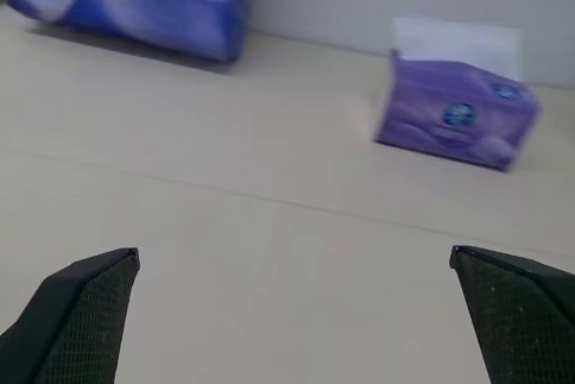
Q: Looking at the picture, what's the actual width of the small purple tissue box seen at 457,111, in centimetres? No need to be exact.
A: Probably around 8 centimetres.
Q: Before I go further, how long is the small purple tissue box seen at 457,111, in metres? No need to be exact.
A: around 0.12 metres
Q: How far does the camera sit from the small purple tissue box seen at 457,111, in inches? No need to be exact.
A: 16 inches or so.
